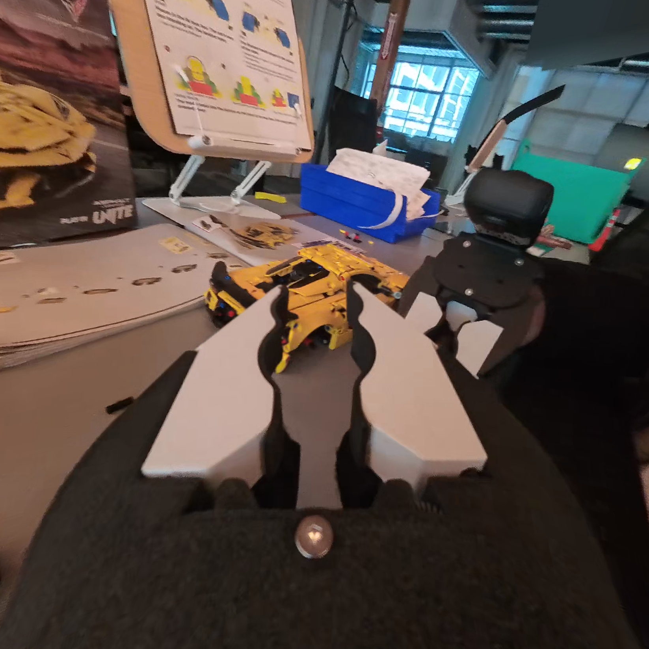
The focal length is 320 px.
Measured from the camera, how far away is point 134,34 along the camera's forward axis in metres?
0.374

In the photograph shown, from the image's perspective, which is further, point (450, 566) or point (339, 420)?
point (339, 420)

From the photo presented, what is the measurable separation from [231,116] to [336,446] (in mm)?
506

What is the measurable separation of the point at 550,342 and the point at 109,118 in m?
0.580

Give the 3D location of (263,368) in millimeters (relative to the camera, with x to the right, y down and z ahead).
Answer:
(-17, 12, 89)

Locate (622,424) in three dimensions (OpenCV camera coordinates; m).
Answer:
(0.256, 0.085, 0.278)

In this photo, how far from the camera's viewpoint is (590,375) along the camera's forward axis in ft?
1.106

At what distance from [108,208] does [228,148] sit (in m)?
0.189

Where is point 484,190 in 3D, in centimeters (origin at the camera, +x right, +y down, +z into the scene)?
(9.1, -7.7, 18.0)

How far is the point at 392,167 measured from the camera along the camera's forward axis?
77.2 centimetres

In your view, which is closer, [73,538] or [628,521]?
[73,538]

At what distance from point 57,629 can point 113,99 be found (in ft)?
1.694

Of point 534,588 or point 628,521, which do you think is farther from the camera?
point 628,521

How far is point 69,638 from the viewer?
0.041 meters

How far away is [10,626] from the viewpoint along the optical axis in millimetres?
45

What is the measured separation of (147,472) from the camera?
63mm

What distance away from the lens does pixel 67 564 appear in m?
0.051

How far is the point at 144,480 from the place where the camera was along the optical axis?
2.43 inches

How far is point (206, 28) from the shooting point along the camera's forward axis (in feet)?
1.433

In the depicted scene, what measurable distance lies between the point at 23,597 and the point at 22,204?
0.445 meters

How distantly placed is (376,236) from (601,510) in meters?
0.585
